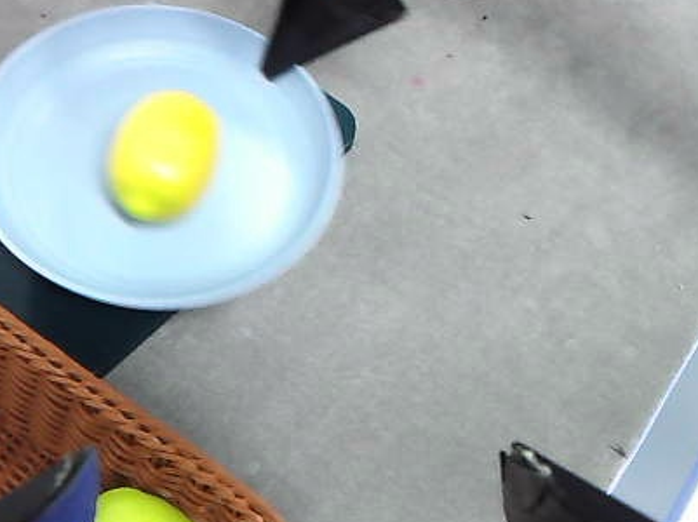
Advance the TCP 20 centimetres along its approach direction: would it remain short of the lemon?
yes

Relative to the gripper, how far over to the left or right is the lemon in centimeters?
Maybe 8.2 centimetres left.

